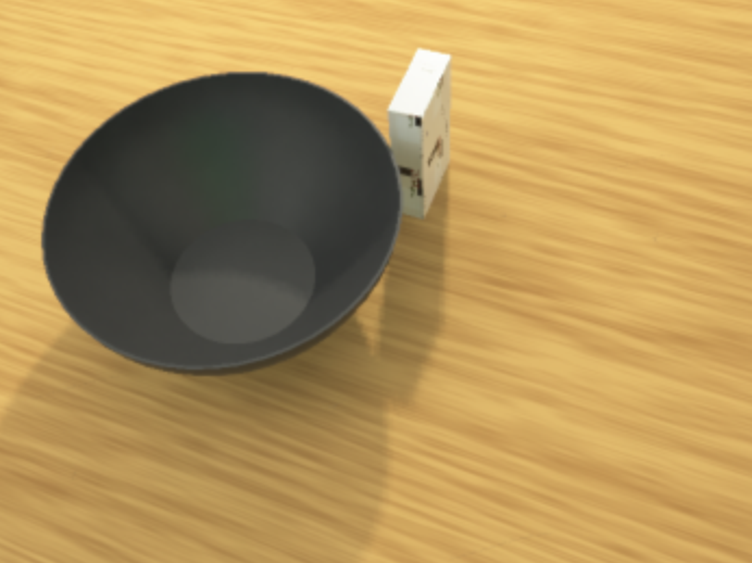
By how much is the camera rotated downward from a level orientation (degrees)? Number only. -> 58
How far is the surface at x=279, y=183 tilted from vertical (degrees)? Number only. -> 45
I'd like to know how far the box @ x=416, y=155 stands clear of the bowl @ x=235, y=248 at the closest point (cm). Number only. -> 0.8
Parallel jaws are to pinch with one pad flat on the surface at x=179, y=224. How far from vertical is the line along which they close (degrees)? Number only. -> 43
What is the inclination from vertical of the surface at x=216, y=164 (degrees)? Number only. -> 42
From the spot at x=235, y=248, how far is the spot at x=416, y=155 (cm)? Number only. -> 16.3
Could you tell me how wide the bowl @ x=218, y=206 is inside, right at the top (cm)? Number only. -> 25.0
